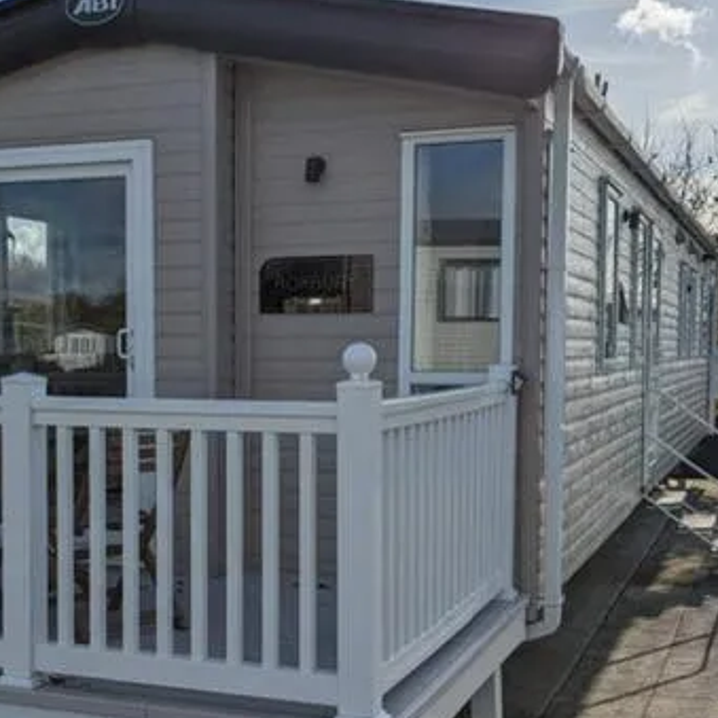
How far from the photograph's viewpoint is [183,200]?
5191 mm

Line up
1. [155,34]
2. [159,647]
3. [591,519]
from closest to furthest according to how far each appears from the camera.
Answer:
[159,647]
[155,34]
[591,519]

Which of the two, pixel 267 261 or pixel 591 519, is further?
pixel 591 519

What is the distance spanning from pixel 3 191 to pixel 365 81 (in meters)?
1.82

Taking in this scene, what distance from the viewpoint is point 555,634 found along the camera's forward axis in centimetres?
629

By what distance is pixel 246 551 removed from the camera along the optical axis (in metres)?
5.24

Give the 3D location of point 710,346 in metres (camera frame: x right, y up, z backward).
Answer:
(5.06, 0.18, -16.25)

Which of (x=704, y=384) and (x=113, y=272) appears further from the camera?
(x=704, y=384)

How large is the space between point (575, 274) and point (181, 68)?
2476 millimetres

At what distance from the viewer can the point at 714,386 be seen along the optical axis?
53.1ft

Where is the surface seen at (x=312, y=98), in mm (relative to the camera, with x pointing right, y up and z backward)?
(-210, 1183, -5254)

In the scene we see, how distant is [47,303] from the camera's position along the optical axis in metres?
5.45

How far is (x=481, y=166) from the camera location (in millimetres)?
5021

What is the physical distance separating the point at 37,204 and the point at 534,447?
2.60 metres

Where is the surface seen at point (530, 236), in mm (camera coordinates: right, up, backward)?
(744, 531, -4936)

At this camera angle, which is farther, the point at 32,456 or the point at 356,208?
the point at 356,208

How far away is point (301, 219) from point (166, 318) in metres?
0.77

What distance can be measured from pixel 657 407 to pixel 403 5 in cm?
694

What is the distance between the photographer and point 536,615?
5.20 metres

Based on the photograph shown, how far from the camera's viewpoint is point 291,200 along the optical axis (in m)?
5.31

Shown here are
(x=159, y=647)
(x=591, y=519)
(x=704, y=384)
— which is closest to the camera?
(x=159, y=647)

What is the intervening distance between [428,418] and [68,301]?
2518 millimetres

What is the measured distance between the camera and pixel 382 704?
3195 millimetres
